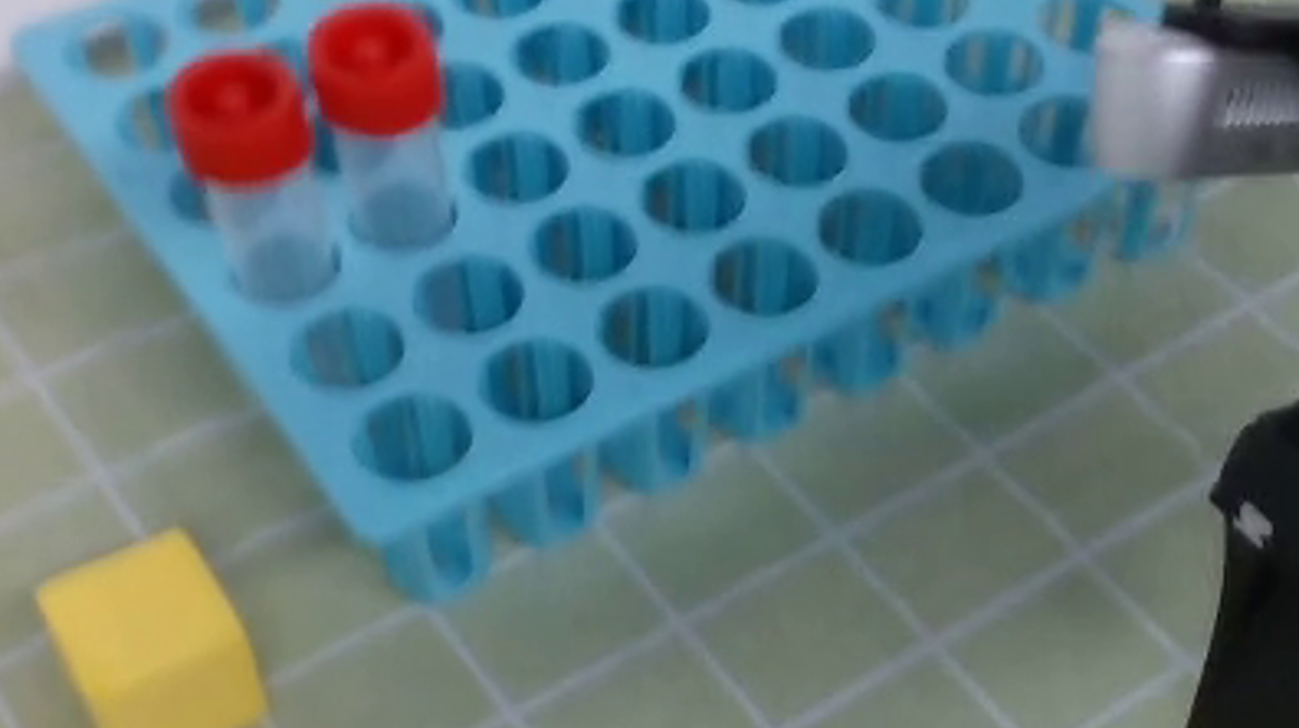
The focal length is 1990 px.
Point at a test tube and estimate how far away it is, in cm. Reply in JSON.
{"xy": [375, 77], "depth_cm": 45.0}
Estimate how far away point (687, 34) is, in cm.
57.2
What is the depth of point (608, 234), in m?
0.51
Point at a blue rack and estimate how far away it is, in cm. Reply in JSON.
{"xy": [769, 47], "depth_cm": 54.5}
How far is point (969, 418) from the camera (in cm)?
54.2
